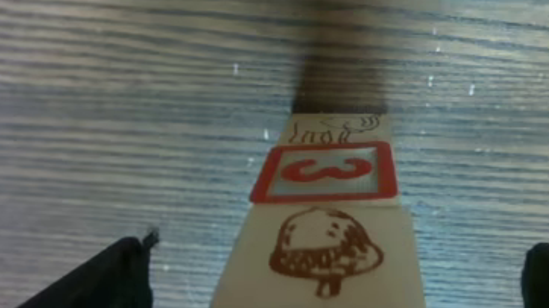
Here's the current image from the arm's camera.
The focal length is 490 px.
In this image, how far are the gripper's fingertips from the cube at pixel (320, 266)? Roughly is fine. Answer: ~2 cm.
